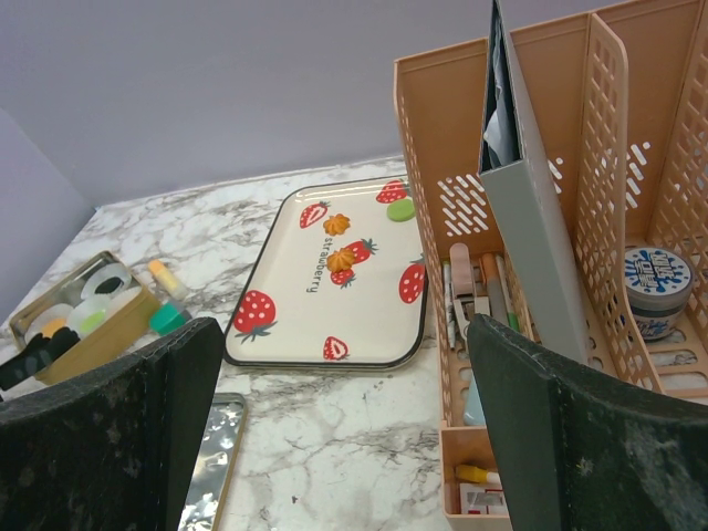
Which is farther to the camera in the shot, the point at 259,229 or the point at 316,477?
the point at 259,229

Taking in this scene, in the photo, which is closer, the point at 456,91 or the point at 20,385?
the point at 456,91

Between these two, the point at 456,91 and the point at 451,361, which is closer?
the point at 456,91

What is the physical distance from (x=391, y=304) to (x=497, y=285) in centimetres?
13.2

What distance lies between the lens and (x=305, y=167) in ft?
2.783

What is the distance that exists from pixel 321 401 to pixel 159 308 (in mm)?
319

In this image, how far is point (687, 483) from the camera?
0.053 m

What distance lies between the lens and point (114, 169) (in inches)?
36.70

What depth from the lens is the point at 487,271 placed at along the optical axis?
1.688 feet

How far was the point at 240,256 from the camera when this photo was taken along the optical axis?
0.709 meters

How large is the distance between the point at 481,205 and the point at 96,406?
461mm

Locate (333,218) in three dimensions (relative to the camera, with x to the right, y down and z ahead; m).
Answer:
(-0.038, -0.081, 0.697)

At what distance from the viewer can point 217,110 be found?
2.582 feet

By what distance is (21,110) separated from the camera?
853 mm

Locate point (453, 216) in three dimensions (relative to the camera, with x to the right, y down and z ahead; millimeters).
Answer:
(111, -61, 504)

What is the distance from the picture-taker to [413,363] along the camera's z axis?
0.486 meters

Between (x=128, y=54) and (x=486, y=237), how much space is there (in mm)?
672

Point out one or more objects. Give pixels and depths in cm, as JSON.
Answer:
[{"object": "box", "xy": [77, 321], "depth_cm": 69.2}, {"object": "orange file organiser", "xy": [604, 144], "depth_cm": 35.3}]
